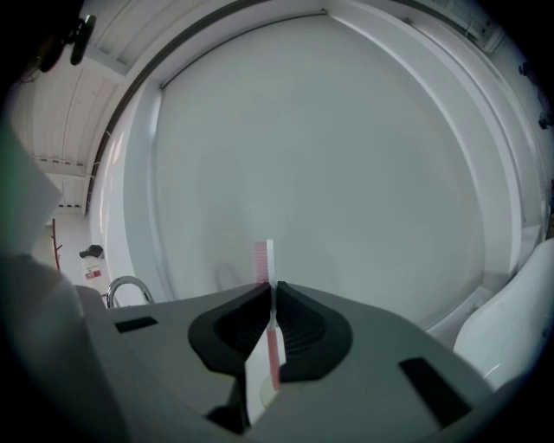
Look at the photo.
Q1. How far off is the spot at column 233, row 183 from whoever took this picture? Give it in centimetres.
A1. 42.4 cm.

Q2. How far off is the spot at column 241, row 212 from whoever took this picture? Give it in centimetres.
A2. 41.6 cm.

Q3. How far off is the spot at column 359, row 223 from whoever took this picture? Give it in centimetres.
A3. 32.9 cm.

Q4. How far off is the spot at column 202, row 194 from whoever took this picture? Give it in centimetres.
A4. 45.8 cm.

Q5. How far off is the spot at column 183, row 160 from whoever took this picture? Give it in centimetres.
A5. 49.4 cm.

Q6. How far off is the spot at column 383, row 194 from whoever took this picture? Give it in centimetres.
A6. 31.0 cm.

